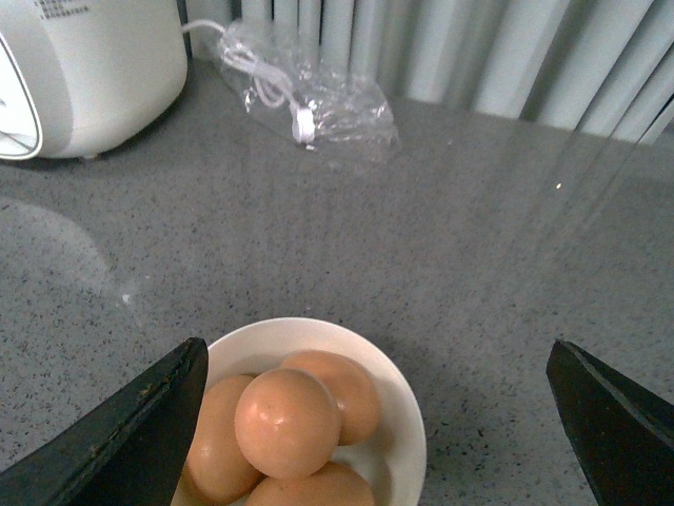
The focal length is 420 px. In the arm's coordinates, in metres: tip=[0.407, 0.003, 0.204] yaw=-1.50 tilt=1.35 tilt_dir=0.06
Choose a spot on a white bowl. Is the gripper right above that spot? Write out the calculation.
White bowl: at (390, 459)
Spot straight below the gripper: (336, 501)
Offset right in the image ~ 0.027 m
Offset up in the image ~ 0.025 m
Image right, in the arm's axes = (cos(yaw), sin(yaw)) = (cos(-1.50), sin(-1.50)) = (0.071, -0.997)
Image up, in the arm's axes = (-sin(yaw), cos(yaw)) = (0.997, 0.071)
Move = offset right * image right + offset up * image up = 0.027 * (0.071, -0.997) + 0.025 * (0.997, 0.071) = (0.027, -0.025) m
Goal = tip + move = (0.407, 0.003) + (0.027, -0.025) = (0.434, -0.022) m
Distance to move = sqrt(0.027**2 + (-0.025)**2) = 0.037 m
Lined up (within 0.02 m)? 0.037 >= 0.02, so no
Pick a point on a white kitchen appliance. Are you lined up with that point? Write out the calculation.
White kitchen appliance: at (92, 69)
Spot straight below the gripper: (336, 501)
Offset right in the image ~ -0.191 m
Offset up in the image ~ 0.260 m
Image right, in the arm's axes = (cos(yaw), sin(yaw)) = (cos(-1.50), sin(-1.50)) = (0.071, -0.997)
Image up, in the arm's axes = (-sin(yaw), cos(yaw)) = (0.997, 0.071)
Move = offset right * image right + offset up * image up = -0.191 * (0.071, -0.997) + 0.260 * (0.997, 0.071) = (0.246, 0.209) m
Goal = tip + move = (0.407, 0.003) + (0.246, 0.209) = (0.653, 0.212) m
Distance to move = sqrt(0.246**2 + 0.209**2) = 0.323 m
Lined up (within 0.02 m)? 0.323 >= 0.02, so no
